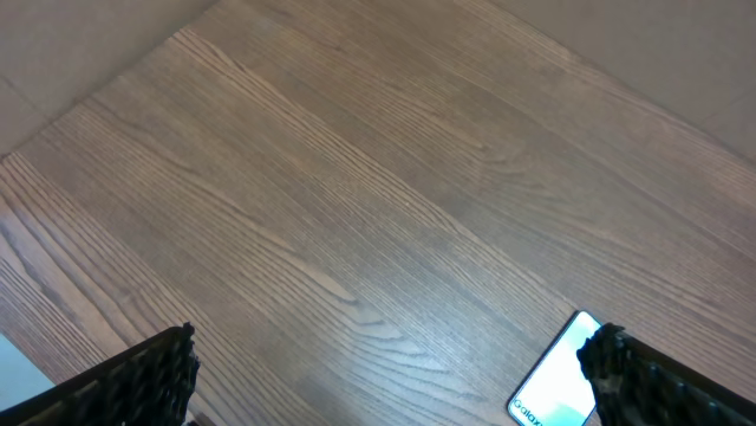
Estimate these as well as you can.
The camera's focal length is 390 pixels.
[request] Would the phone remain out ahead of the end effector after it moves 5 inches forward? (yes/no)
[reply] Yes.
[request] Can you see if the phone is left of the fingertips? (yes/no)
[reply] No.
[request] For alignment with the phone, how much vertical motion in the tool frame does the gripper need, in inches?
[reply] Down 12.3 inches.
